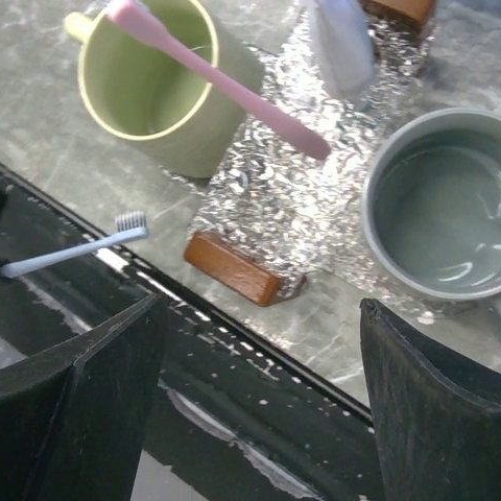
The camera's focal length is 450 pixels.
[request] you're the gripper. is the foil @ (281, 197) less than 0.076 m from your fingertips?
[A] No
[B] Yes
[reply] [A]
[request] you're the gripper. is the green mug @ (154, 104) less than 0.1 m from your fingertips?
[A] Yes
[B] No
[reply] [B]
